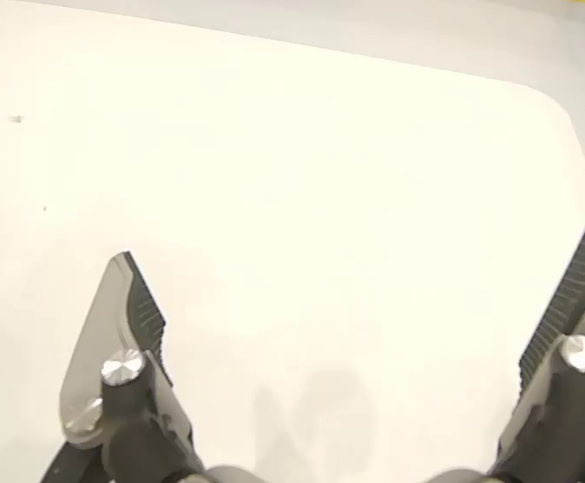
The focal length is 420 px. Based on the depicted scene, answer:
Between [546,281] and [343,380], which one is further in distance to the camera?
[546,281]

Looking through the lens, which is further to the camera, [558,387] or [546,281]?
[546,281]

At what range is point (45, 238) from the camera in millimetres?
276

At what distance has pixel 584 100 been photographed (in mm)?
1625

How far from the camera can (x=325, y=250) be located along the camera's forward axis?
0.275 metres

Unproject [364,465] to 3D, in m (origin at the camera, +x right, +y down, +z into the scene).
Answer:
(0.037, 0.108, 0.200)

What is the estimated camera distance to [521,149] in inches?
13.56

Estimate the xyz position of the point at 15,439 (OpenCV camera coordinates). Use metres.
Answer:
(-0.131, 0.094, 0.206)

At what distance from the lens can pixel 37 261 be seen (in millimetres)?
266

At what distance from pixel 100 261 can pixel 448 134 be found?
0.291 meters

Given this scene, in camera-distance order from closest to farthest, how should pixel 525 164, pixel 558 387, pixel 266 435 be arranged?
1. pixel 558 387
2. pixel 266 435
3. pixel 525 164

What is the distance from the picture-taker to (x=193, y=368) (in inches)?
8.98

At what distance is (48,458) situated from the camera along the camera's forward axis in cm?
20.2

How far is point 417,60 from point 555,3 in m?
1.237

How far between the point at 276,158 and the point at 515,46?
6.829 ft

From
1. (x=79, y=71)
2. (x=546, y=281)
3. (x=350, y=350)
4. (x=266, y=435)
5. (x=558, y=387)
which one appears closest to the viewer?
(x=558, y=387)

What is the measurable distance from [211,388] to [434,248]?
168mm

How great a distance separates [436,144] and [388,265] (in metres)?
0.137

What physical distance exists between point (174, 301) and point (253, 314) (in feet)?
0.153

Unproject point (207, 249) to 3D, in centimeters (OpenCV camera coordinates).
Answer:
(-5.1, 0.5, 27.4)

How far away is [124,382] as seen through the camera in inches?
3.34

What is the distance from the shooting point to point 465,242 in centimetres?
28.2

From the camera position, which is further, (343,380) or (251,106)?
(251,106)
